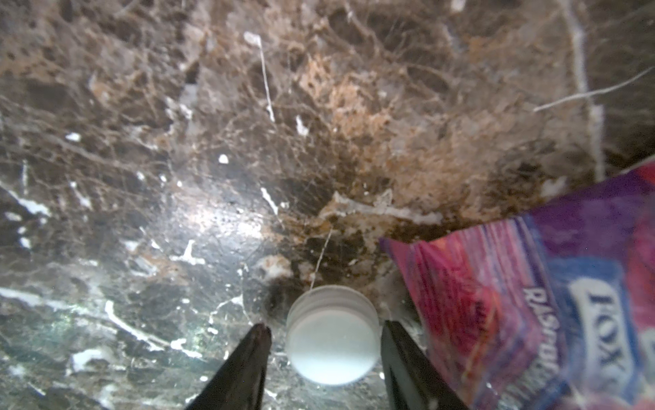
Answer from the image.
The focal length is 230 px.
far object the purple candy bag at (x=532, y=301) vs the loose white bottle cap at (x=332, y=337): loose white bottle cap
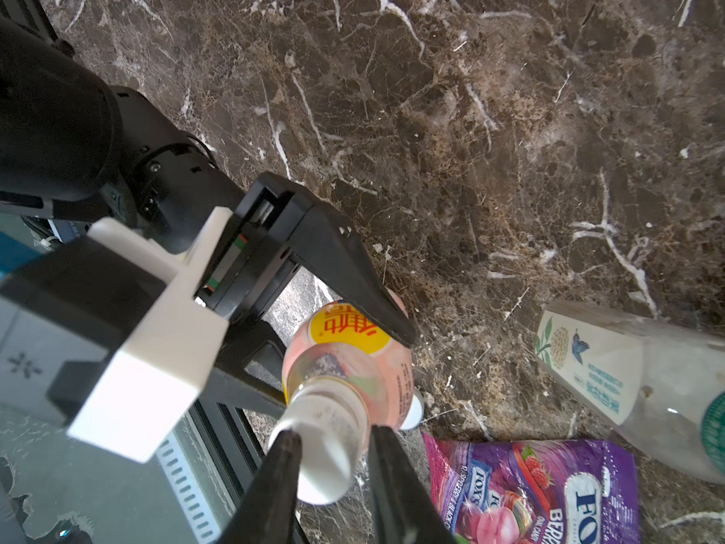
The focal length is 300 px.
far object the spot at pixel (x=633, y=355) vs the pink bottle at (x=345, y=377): spot at pixel (x=633, y=355)
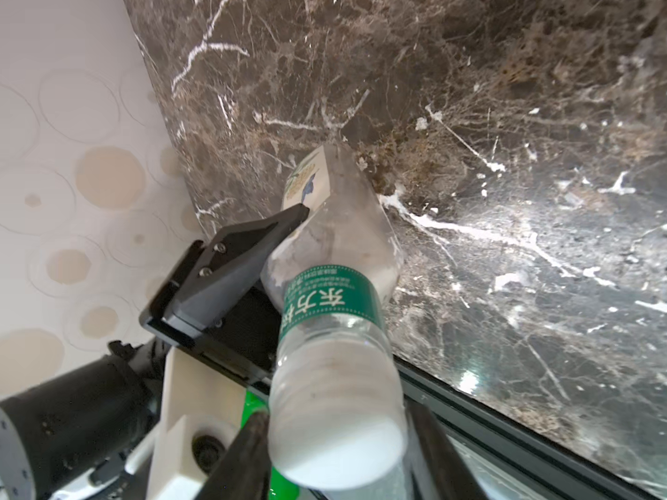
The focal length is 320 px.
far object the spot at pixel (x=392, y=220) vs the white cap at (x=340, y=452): spot at pixel (x=392, y=220)
